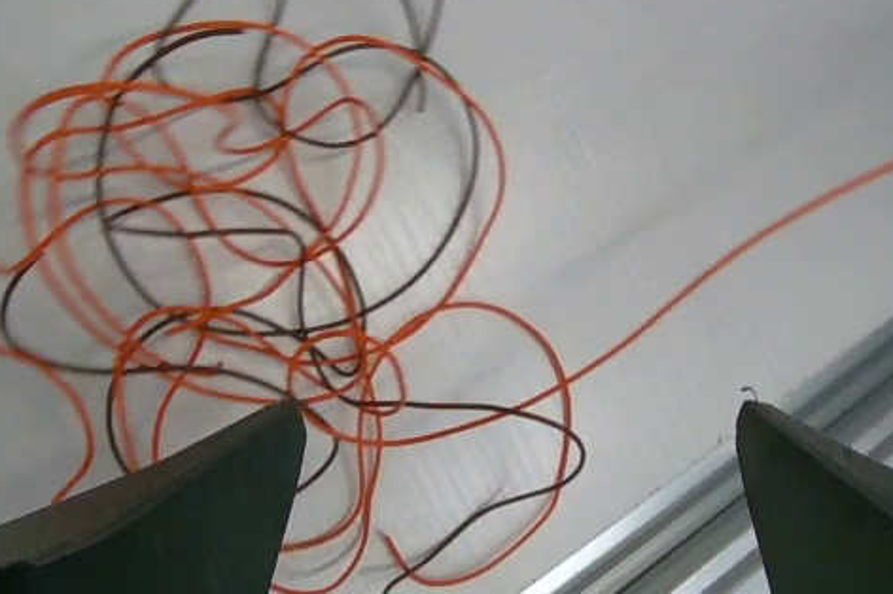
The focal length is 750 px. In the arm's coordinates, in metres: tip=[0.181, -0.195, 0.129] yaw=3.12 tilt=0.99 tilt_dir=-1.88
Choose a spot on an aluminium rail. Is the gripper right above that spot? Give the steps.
Aluminium rail: at (721, 583)
Going straight down, the gripper lands at: (383, 396)
Gap right in the image: about 0.148 m
Gap up in the image: about -0.084 m
Image right, in the arm's axes = (cos(yaw), sin(yaw)) = (cos(3.12), sin(3.12)) = (-1.000, 0.022)
Image up, in the arm's axes = (-sin(yaw), cos(yaw)) = (-0.022, -1.000)
Move = gap right * image right + gap up * image up = 0.148 * (-1.000, 0.022) + (-0.084) * (-0.022, -1.000) = (-0.146, 0.087) m
New position = tip + move = (0.181, -0.195) + (-0.146, 0.087) = (0.035, -0.108) m
Length of the move = sqrt((-0.146)^2 + 0.087^2) = 0.170 m
Lined up (within 0.02 m)? 0.170 >= 0.02, so no
